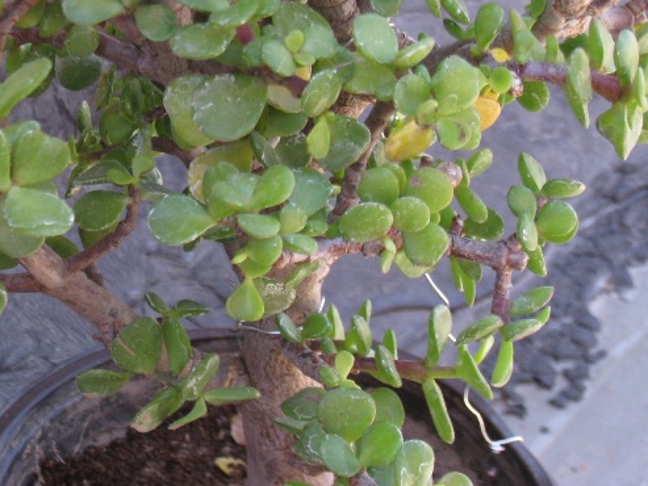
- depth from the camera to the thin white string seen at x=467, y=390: 881 millimetres
